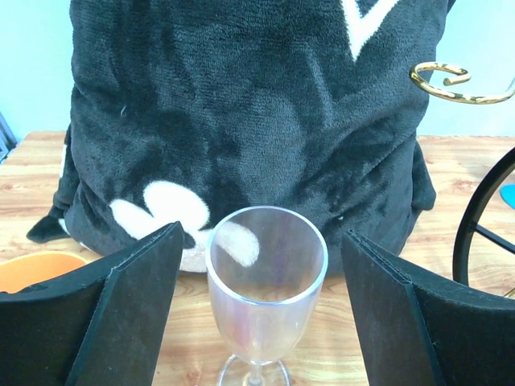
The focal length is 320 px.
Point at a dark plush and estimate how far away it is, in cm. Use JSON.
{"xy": [215, 108], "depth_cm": 20.1}
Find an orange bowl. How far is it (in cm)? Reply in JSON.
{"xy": [24, 271], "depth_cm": 18.1}
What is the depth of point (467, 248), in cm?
29.3
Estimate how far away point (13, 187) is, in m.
0.452
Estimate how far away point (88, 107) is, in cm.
23.5
